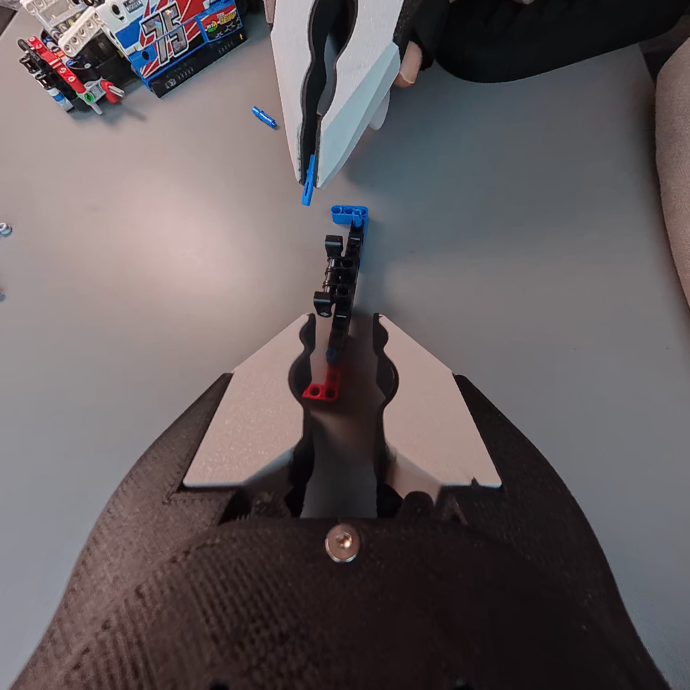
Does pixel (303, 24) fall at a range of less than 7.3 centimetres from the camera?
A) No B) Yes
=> A) No
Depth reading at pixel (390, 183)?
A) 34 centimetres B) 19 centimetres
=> B) 19 centimetres
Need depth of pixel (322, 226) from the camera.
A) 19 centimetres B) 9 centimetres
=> A) 19 centimetres
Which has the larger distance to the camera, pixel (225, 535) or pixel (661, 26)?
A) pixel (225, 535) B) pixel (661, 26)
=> B) pixel (661, 26)
